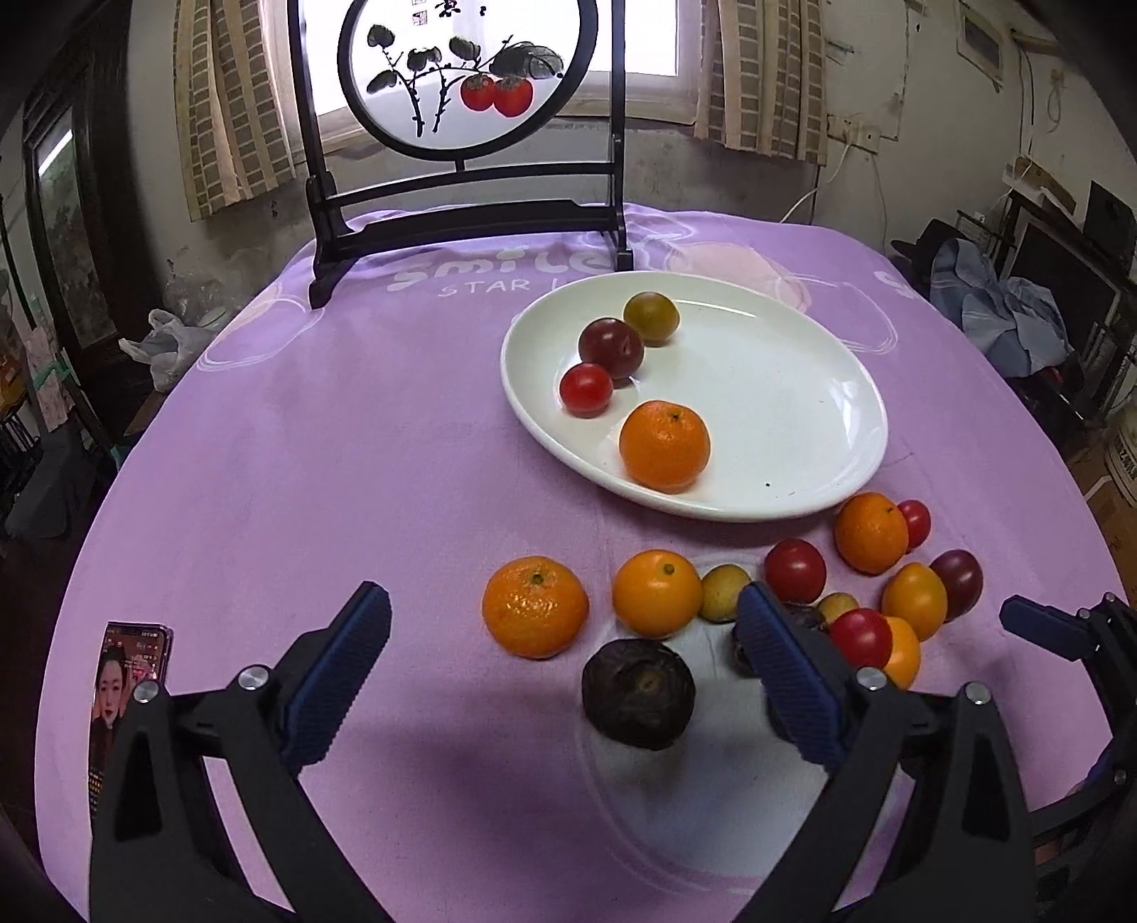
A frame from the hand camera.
If the robot picked up the red tomato at [586, 385] and set it down at the dark brown fruit at [637, 687], would the object move farther from the camera or closer to the camera?
closer
Getting the white plate at [795, 418] to the red tomato at [586, 385] means moving it which way on screen, right or left?
left
Does the red tomato at [586, 385] come in narrower than 20 millimetres?
no
relative to the red tomato at [586, 385], is the dark brown fruit at [637, 687] down or up in the photo
down
In the image, to move the yellow-green fruit at [724, 581] to the red tomato at [586, 385], is the direction down or up?
up
Answer farther or closer: relative to the camera, which way must the white plate at [795, 418] move to reach the yellow-green fruit at [724, 581]?
closer
